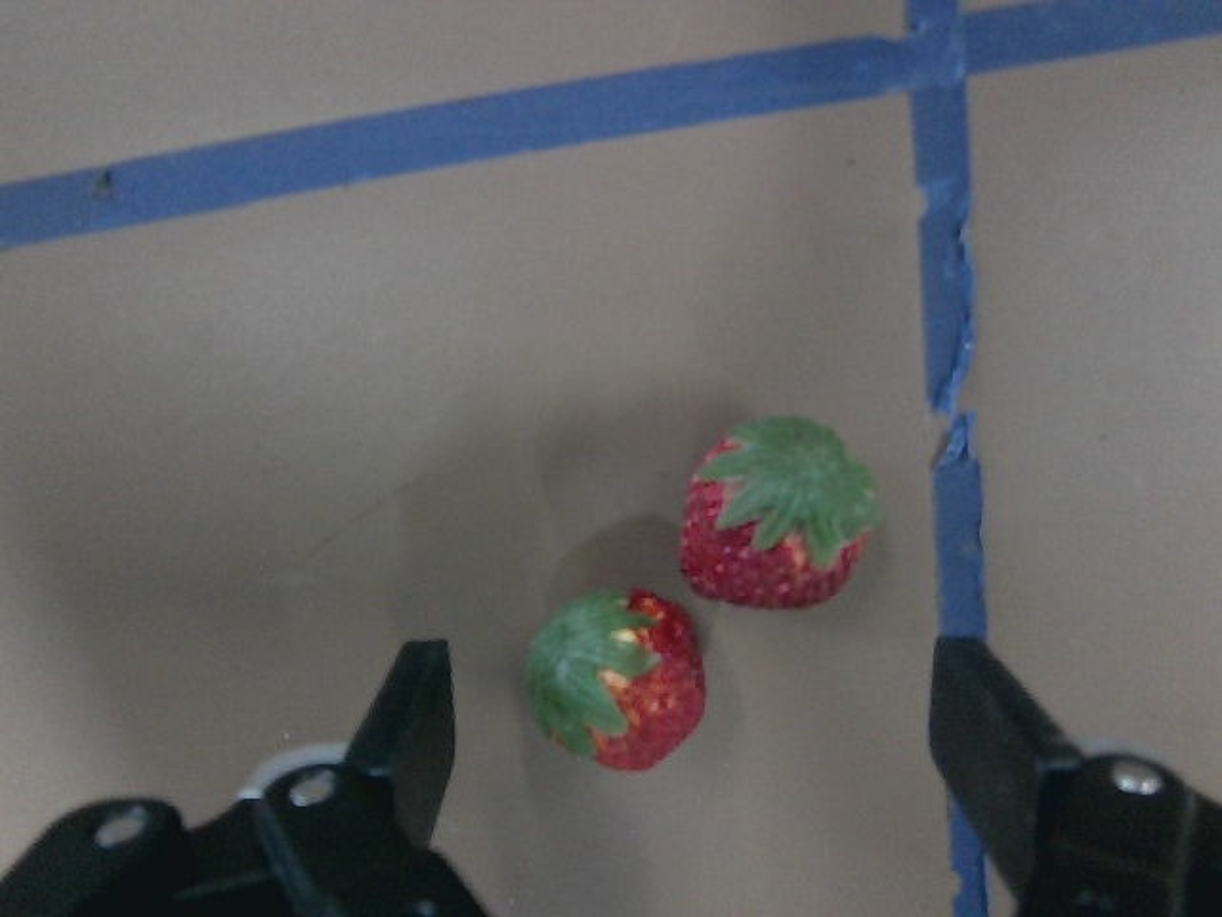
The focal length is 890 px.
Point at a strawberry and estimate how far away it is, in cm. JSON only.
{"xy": [617, 669], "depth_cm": 14.8}
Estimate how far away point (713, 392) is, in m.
0.162
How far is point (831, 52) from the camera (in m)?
0.147
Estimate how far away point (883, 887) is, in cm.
19.8
